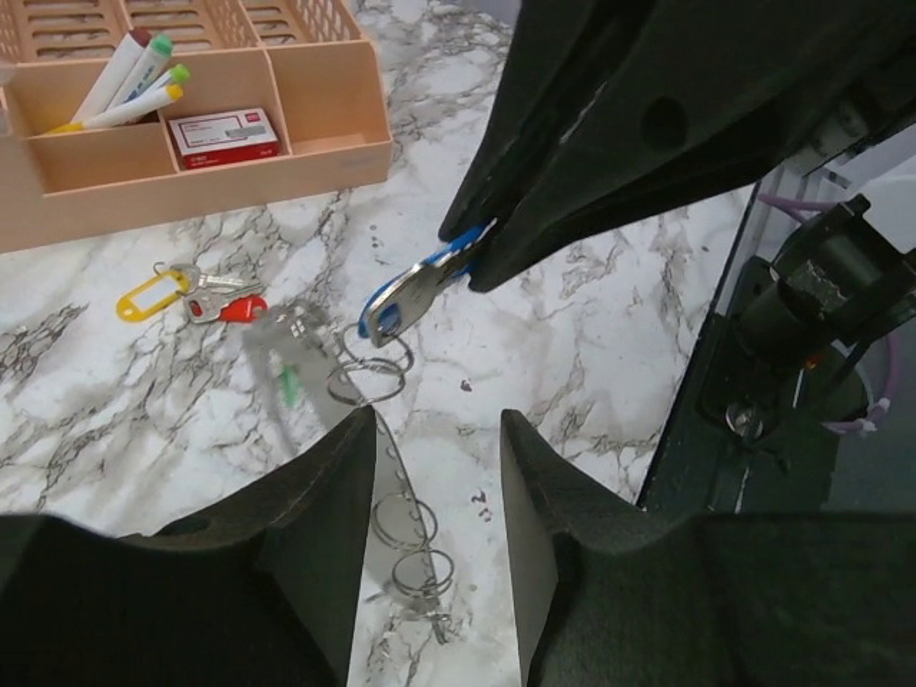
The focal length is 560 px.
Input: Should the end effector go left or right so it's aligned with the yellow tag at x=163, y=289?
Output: left
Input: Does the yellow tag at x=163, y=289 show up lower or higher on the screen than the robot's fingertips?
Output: higher
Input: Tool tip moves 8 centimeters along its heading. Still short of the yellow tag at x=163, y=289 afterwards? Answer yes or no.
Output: yes
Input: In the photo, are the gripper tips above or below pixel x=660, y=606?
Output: above
